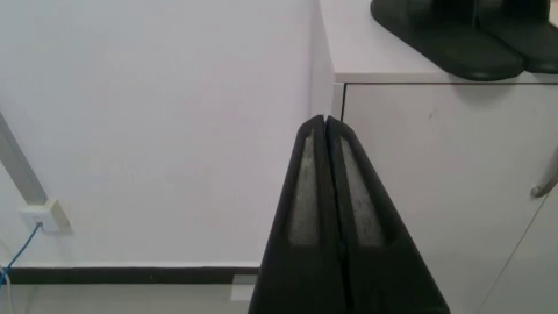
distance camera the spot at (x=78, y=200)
72.1 cm.

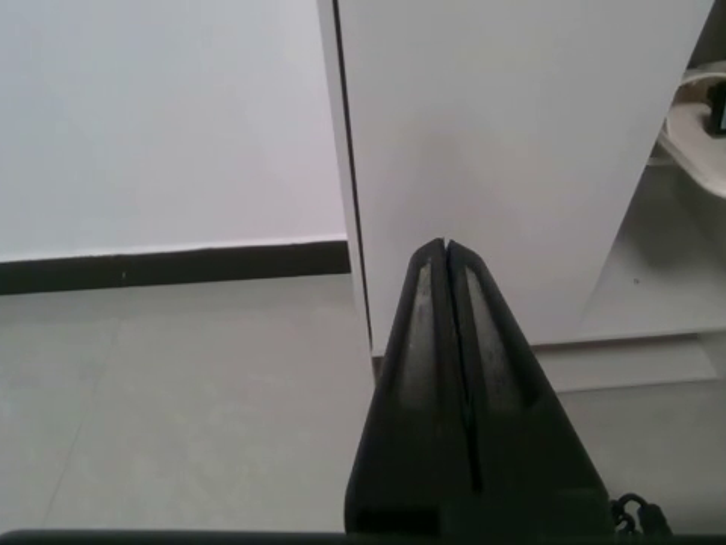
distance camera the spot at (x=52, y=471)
58.5 cm.

